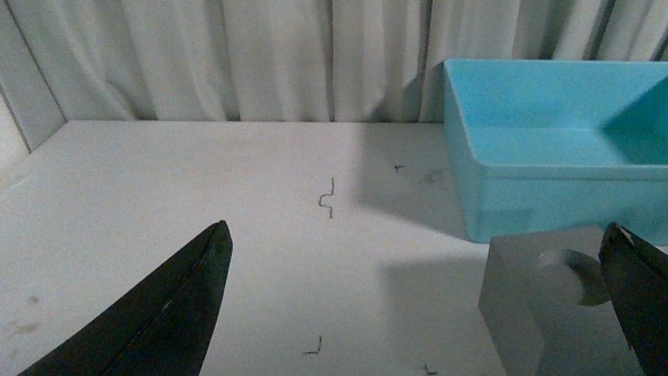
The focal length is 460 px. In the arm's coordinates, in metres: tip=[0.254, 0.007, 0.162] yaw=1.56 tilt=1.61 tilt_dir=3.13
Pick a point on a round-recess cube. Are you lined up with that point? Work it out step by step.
Round-recess cube: pixel (548, 325)
Where the gripper would land if it went straight down: below the image
Error right in the image ≈ 0.110 m
Error up in the image ≈ 0.114 m
Image right, in the arm's axes = (cos(yaw), sin(yaw)) = (cos(1.56), sin(1.56)) = (0.011, 1.000)
Image up, in the arm's axes = (-sin(yaw), cos(yaw)) = (-1.000, 0.011)
Move = error right * image right + error up * image up = 0.110 * (0.011, 1.000) + 0.114 * (-1.000, 0.011) = (-0.113, 0.111) m
New position = tip + move = (0.254, 0.007) + (-0.113, 0.111) = (0.141, 0.118) m
Distance to move = sqrt((-0.113)^2 + 0.111^2) = 0.158 m
Lined up (within 0.02 m)? 0.158 >= 0.02, so no
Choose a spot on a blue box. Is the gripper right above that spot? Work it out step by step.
Blue box: pixel (571, 182)
Where the gripper would land if it went straight down: below the image
Error right in the image ≈ 0.178 m
Error up in the image ≈ 0.255 m
Image right, in the arm's axes = (cos(yaw), sin(yaw)) = (cos(1.56), sin(1.56)) = (0.011, 1.000)
Image up, in the arm's axes = (-sin(yaw), cos(yaw)) = (-1.000, 0.011)
Move = error right * image right + error up * image up = 0.178 * (0.011, 1.000) + 0.255 * (-1.000, 0.011) = (-0.253, 0.181) m
New position = tip + move = (0.254, 0.007) + (-0.253, 0.181) = (0.001, 0.188) m
Distance to move = sqrt((-0.253)^2 + 0.181^2) = 0.311 m
Lined up (within 0.02 m)? 0.311 >= 0.02, so no
